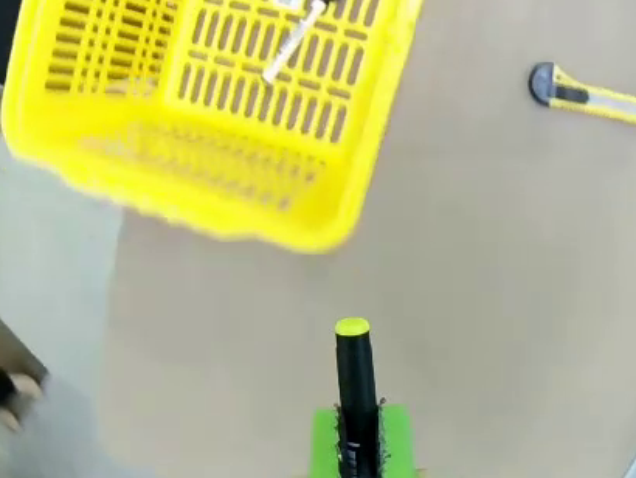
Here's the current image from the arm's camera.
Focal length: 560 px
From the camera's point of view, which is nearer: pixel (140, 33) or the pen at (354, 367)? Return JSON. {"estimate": "pen at (354, 367)"}
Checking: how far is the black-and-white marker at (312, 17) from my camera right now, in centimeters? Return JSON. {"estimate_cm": 46.5}
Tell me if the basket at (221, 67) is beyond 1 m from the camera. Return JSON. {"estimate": false}
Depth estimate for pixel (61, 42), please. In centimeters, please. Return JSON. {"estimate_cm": 36.6}
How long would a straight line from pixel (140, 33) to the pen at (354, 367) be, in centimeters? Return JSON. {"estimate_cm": 40.7}
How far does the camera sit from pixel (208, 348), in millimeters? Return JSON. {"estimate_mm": 571}
